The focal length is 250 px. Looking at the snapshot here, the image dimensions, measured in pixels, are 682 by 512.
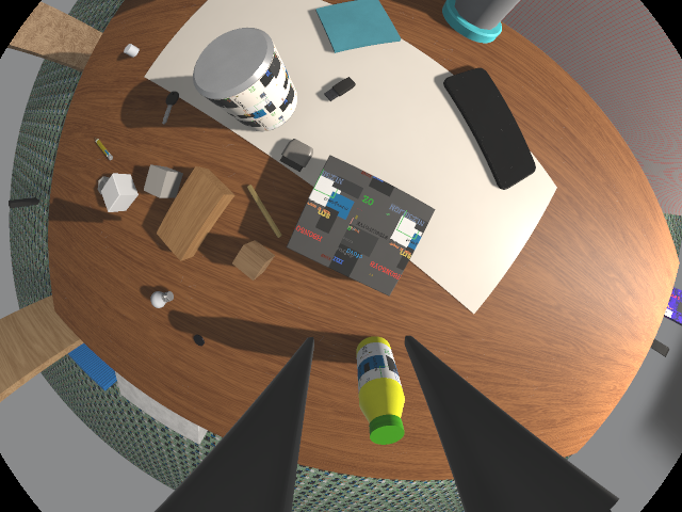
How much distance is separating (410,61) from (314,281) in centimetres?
29.9

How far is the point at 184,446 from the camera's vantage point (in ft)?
4.62

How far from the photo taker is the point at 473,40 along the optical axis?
8.28 inches

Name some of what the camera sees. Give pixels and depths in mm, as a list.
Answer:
- box (360, 225): 236 mm
- block (253, 259): 246 mm
- bottle (379, 390): 202 mm
- plug (296, 155): 246 mm
- USB stick (340, 89): 231 mm
- can (246, 79): 140 mm

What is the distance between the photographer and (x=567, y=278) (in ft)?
0.91

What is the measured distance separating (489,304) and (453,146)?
0.693 ft

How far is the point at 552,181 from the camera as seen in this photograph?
0.25 meters

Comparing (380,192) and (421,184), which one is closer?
(380,192)

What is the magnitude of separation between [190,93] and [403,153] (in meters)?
0.29

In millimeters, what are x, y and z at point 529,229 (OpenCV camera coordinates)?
(256, -36, 264)

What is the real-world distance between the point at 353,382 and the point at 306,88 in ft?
1.27

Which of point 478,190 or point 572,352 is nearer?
point 478,190

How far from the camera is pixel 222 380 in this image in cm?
32.5

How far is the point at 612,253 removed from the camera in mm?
265

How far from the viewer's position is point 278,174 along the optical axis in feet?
0.86

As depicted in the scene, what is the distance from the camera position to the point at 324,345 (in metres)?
0.30

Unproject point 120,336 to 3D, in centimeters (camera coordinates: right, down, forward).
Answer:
(-42.9, 15.7, 32.3)

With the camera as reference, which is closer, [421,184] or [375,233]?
[375,233]
